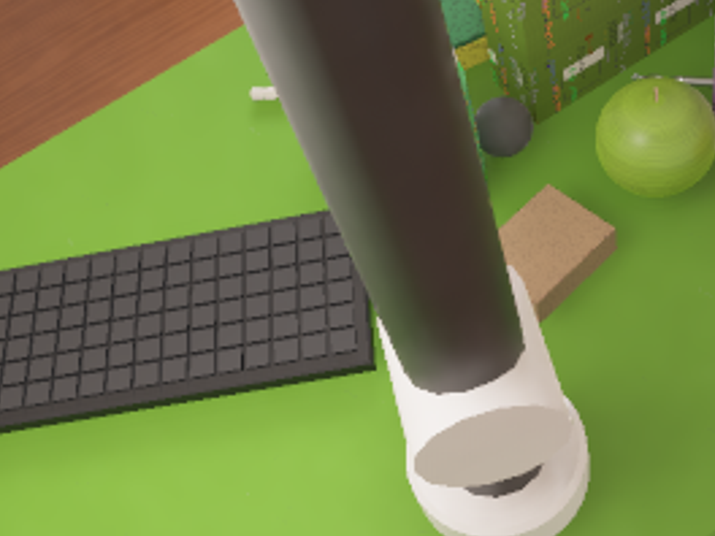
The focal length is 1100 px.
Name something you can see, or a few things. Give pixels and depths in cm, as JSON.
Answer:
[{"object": "keyboard", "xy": [69, 342], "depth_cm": 76.5}, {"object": "box", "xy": [553, 247], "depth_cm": 70.6}, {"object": "ball", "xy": [502, 125], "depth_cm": 75.5}]

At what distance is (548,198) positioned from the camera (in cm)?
72.8

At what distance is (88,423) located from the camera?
745mm

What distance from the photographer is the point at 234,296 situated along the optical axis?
75.4cm

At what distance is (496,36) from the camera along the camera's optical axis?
30.32 inches

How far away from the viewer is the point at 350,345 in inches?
27.99

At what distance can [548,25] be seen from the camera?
72.9 centimetres

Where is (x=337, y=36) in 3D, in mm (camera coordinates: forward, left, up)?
(322, 6, 67)

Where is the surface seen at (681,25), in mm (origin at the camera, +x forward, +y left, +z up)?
(805, -239, 179)

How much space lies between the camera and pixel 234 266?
76.8 cm

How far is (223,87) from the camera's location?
2.928 feet
